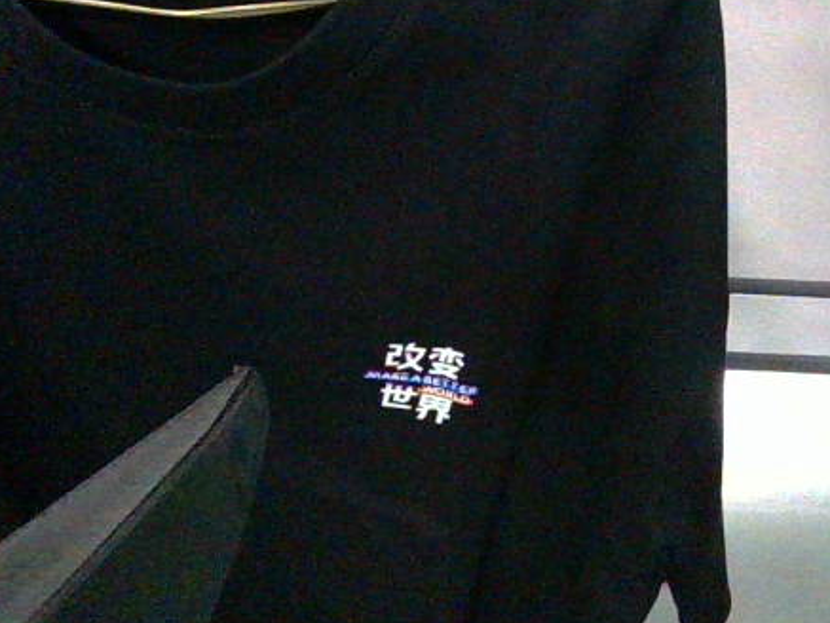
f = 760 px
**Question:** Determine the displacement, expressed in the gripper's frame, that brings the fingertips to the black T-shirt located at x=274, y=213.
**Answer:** 9.2cm left, 5.7cm down and 16.9cm forward

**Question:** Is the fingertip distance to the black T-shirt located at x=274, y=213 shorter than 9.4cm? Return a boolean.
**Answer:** False

